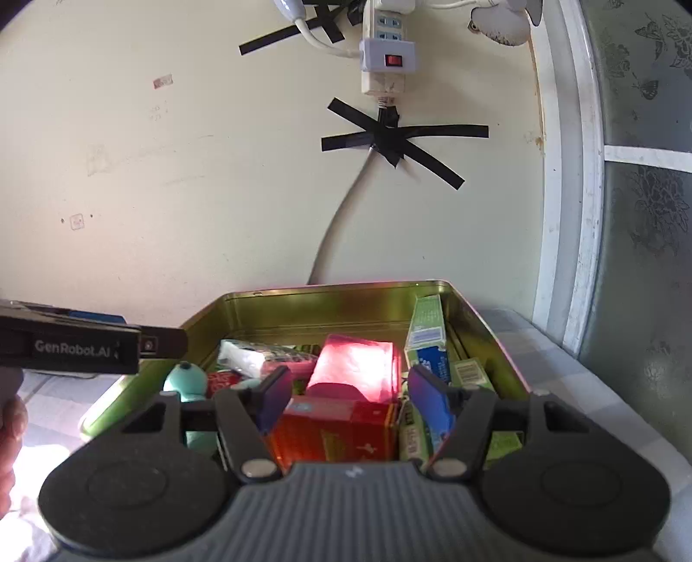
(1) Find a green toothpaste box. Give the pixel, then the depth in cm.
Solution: 426,333, 23.6 centimeters
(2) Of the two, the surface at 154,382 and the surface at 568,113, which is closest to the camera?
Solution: the surface at 154,382
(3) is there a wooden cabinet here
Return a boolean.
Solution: false
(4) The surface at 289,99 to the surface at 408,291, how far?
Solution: 28.2 centimeters
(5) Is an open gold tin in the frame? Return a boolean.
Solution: true
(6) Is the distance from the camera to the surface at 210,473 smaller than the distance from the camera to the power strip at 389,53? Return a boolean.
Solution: true
